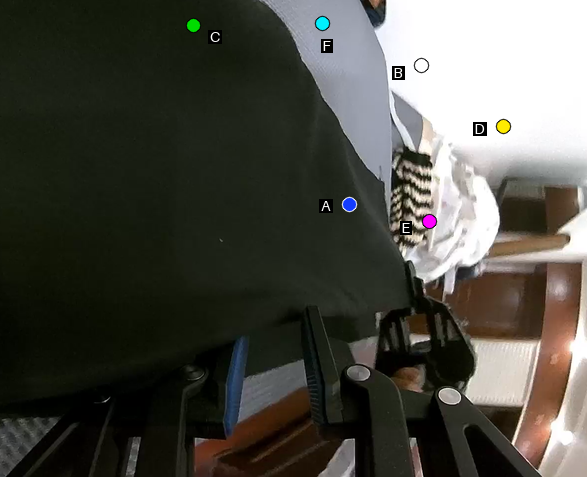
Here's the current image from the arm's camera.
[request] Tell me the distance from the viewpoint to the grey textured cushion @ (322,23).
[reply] around 259mm
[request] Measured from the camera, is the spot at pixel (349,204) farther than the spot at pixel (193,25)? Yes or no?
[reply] yes
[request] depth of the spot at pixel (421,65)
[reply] around 637mm
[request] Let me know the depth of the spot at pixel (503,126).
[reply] around 781mm
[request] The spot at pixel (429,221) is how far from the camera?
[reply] around 861mm
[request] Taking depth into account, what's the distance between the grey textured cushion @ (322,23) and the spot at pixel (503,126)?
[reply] around 862mm
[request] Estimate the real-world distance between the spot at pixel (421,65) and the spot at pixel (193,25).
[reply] around 742mm
